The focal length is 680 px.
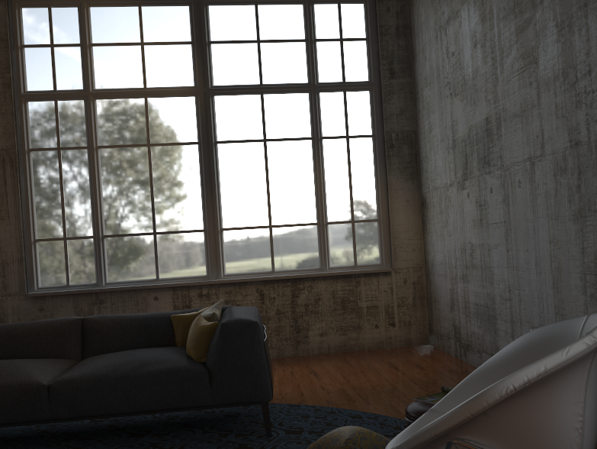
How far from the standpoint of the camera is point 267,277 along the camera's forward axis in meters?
7.98

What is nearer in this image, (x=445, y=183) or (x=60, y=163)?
(x=445, y=183)

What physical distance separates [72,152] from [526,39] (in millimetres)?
5231

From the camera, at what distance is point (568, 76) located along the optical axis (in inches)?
178

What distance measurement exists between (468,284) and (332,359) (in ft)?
6.19

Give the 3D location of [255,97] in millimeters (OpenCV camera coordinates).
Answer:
(-518, -1520, 8211)

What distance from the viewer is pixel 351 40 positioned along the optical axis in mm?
8334

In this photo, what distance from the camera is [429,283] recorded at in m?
8.07

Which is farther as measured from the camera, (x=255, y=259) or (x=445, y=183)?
(x=255, y=259)

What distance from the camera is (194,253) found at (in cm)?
807

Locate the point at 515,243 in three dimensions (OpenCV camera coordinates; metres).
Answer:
(1.79, 0.15, 5.50)

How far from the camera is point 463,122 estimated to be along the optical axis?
659 centimetres

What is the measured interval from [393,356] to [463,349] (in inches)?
34.8

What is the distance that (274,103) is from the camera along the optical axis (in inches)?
324

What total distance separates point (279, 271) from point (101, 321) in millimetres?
2967

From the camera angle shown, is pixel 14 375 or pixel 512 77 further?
pixel 512 77

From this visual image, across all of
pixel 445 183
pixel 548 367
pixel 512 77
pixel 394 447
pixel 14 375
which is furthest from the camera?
pixel 445 183

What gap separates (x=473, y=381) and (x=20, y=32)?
7.17 metres

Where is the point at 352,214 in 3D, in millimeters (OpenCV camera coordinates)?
(663, -125, 8253)

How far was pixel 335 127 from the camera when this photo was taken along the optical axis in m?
8.29

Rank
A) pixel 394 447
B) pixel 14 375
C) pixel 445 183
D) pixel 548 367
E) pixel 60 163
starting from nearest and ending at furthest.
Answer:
pixel 548 367 < pixel 394 447 < pixel 14 375 < pixel 445 183 < pixel 60 163

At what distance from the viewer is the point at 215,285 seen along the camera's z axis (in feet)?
26.3

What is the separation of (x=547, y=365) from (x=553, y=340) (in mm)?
723
